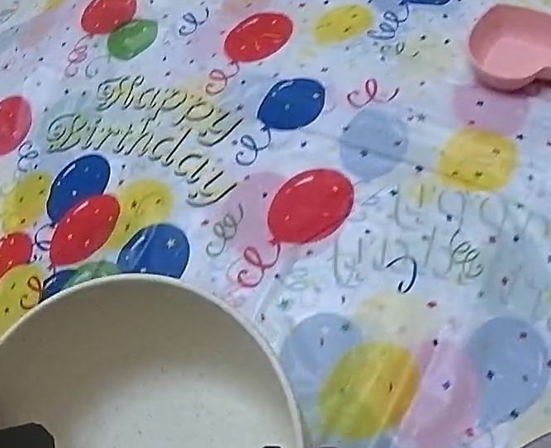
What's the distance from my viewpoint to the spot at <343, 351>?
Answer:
The spot at <343, 351> has a depth from the camera of 28.0 cm.
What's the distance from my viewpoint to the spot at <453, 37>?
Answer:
The spot at <453, 37> has a depth from the camera of 36.7 cm.
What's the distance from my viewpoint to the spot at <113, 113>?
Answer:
The spot at <113, 113> has a depth from the camera of 39.8 cm.
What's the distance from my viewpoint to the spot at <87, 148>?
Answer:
The spot at <87, 148> has a depth from the camera of 38.7 cm.
